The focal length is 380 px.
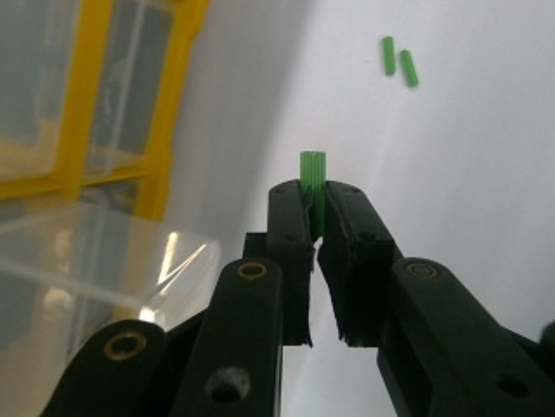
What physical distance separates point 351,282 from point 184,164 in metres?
0.24

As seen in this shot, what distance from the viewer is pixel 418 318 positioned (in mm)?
64

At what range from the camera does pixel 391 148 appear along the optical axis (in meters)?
0.28

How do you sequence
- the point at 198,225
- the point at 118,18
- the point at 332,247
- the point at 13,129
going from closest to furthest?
the point at 332,247
the point at 13,129
the point at 118,18
the point at 198,225

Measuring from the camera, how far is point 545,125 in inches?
10.28

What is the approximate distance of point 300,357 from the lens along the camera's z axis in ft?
1.02

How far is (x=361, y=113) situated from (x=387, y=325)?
0.722 feet

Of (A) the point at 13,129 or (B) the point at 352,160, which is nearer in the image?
(A) the point at 13,129

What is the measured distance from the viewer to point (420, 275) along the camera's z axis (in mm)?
74

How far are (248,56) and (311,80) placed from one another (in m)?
0.05

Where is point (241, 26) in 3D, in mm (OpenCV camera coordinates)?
(-26, -134, 276)

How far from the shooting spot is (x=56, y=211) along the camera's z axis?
0.571 feet

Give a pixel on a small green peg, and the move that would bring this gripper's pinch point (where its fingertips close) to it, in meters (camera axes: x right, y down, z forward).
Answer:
(311, 174), offset (0.002, -0.018, 0.006)

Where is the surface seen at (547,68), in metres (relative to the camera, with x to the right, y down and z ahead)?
(0.183, -0.095, 0.255)

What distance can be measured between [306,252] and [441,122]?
9.07 inches

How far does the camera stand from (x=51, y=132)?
0.17 m

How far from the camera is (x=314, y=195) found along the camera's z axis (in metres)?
0.12

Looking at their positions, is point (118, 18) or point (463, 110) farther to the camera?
point (463, 110)
